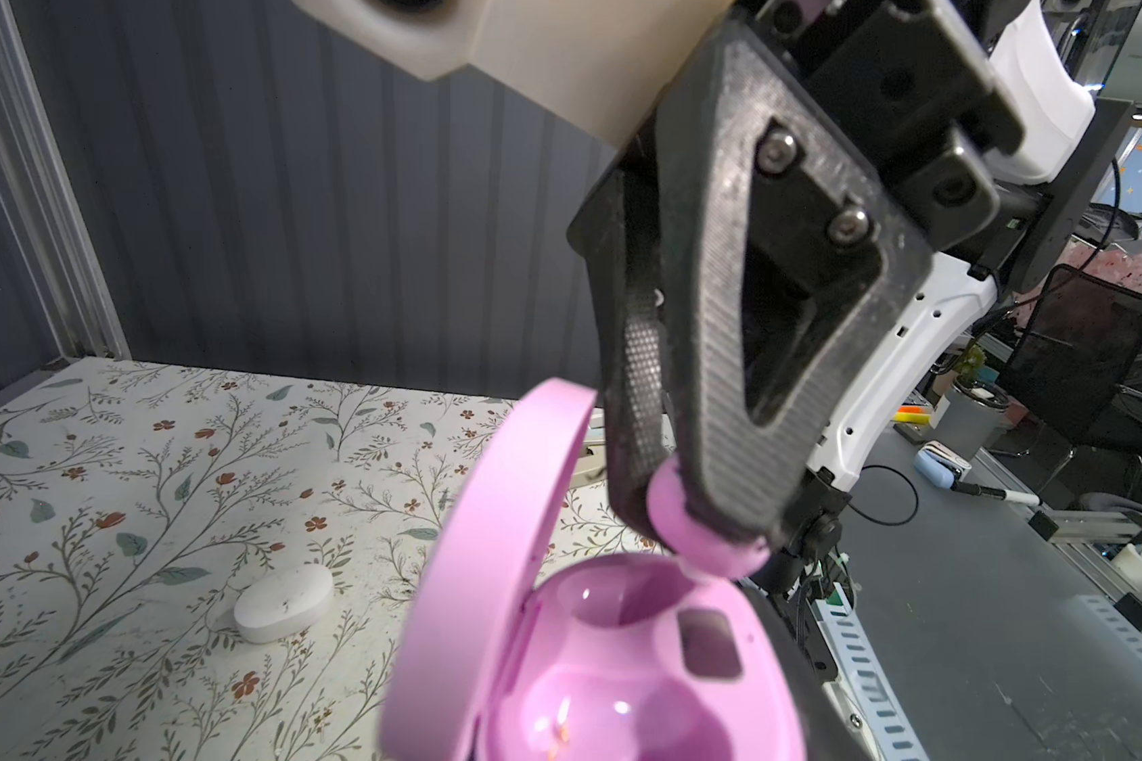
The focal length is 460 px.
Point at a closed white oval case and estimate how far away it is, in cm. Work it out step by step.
Pixel: (284, 603)
Edges: (271, 574), (299, 632)
Size in the image = √((299 - 271)² + (632 - 574)²) = 64 px
Real size ≈ 4.6 cm
Depth = focal length · real size / size in the image = 460 · 4.6 / 64 = 33.1 cm
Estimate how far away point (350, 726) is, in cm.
30.5
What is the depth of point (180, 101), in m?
0.47
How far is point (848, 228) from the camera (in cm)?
7.9
